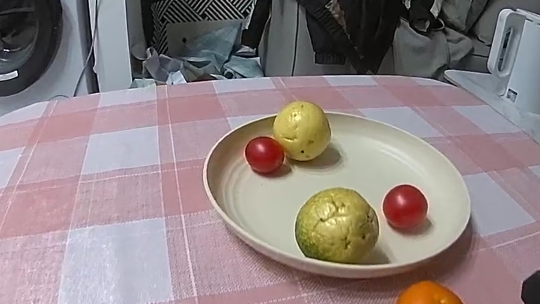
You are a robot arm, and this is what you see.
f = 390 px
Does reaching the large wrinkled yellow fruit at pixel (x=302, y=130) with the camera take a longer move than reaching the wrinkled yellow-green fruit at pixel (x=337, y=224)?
Yes
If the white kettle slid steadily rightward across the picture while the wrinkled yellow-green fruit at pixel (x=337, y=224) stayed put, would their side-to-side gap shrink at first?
No
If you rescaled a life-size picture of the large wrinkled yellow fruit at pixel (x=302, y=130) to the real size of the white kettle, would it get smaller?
No
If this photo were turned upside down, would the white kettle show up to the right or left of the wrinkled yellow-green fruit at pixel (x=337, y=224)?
Left
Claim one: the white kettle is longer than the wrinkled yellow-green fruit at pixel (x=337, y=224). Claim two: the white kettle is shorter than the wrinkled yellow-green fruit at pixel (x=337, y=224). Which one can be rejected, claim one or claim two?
Claim two
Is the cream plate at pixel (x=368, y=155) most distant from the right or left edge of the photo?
Left
